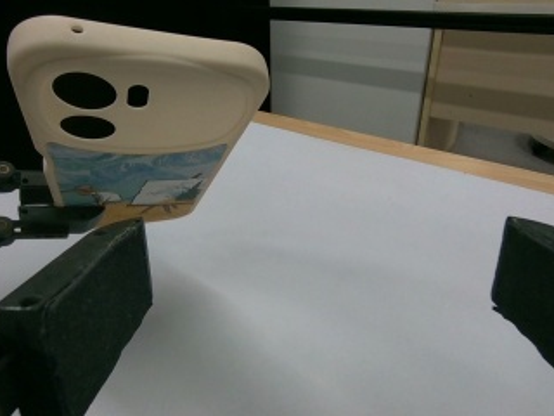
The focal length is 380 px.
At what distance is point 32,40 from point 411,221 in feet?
1.025

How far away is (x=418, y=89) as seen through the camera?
4.638 ft

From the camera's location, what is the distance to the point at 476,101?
133.1 centimetres

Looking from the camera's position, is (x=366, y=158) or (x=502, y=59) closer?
(x=366, y=158)

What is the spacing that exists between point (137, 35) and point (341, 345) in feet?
0.655

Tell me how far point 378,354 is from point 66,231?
0.193 metres

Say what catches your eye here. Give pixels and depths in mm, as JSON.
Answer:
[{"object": "case", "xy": [134, 111], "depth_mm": 139}]

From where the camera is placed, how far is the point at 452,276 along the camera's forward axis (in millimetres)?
280

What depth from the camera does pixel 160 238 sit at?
0.339 meters

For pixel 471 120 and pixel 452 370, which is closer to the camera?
pixel 452 370

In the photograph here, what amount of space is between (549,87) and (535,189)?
3.376 feet

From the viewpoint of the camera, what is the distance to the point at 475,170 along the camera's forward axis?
17.94 inches

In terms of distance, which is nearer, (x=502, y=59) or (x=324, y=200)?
(x=324, y=200)

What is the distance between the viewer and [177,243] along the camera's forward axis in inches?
13.03

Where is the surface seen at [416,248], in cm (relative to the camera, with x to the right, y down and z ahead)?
(11.6, 3.4, 31.0)

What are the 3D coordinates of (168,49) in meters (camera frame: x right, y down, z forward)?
(-0.034, -0.050, 0.118)

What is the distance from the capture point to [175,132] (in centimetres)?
15.5

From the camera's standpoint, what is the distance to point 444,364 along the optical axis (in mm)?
217
